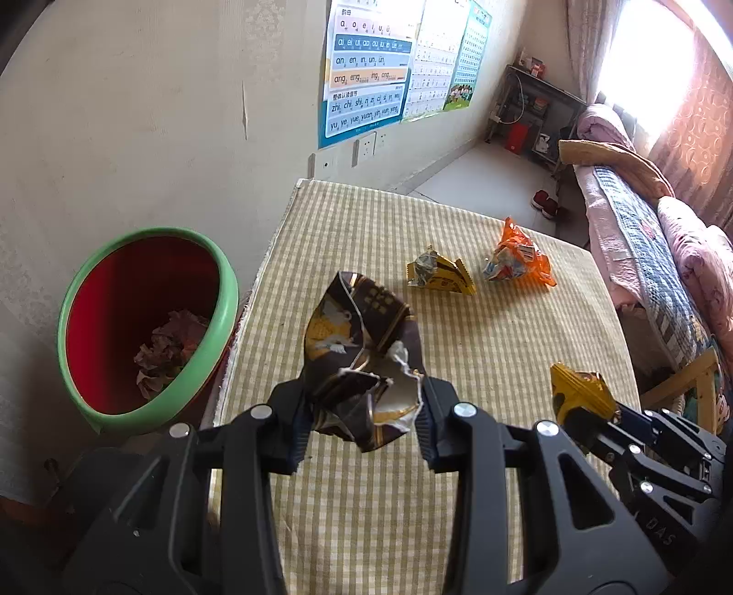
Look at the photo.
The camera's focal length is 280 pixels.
What's the camera's distance to point 354,71? Tell me briefly.

Along the camera's viewing axis, point 354,71 is 20.4 in out.

Check whether the distance from the camera to point 532,170 exceeds 30 in. Write 1 for yes and 0 for no.

1

Depth of point 594,220 from the viewer? Tell me briefly.

The image puts point 594,220 at a depth of 25.2 in.

Point 471,134 vs point 138,395: is the first one farther from the camera? Write 1 for yes and 0 for no.

1

I'd like the distance from the camera to point 351,159. Use a full sentence.

The estimated depth of point 351,159 from the camera is 29.3 in.

Need depth of point 510,457 from the camera. Tell me briefly.

Measured from the camera, point 510,457 is 2.5 in away.

